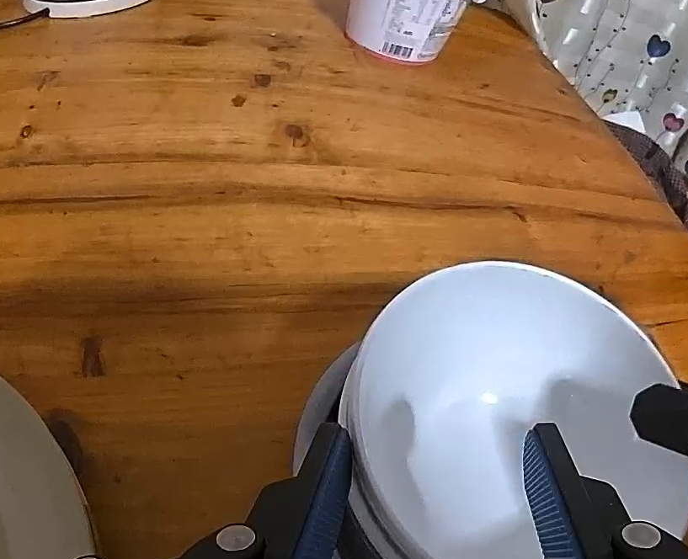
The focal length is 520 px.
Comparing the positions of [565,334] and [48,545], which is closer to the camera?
[48,545]

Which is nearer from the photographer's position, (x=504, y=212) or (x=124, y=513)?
(x=124, y=513)

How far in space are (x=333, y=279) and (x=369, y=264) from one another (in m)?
0.02

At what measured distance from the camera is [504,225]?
0.31 meters

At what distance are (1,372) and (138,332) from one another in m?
0.07

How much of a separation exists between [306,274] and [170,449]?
106 millimetres

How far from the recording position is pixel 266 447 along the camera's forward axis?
0.628ft

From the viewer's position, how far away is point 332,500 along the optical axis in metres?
0.10

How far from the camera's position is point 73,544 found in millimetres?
124

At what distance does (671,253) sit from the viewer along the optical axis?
0.34m

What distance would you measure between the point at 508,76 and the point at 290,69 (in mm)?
229

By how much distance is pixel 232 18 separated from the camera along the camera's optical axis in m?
0.41

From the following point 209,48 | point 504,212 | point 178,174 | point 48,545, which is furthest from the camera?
point 209,48

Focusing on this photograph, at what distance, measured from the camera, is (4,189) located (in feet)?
0.78

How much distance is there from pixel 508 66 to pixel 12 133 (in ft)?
1.49

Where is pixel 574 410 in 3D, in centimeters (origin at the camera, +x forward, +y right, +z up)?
(16.3, 7.9, -4.6)

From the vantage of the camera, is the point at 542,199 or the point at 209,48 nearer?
the point at 542,199

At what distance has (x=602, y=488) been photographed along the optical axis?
0.08 metres

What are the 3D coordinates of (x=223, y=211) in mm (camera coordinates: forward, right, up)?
(263, -63, 35)

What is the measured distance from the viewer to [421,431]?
0.491ft

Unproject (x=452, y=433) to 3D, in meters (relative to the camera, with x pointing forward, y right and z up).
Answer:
(0.153, 0.033, -0.048)

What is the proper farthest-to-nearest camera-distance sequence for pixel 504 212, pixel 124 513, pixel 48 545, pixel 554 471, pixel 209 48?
pixel 209 48, pixel 504 212, pixel 124 513, pixel 48 545, pixel 554 471

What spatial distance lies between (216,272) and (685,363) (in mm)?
281
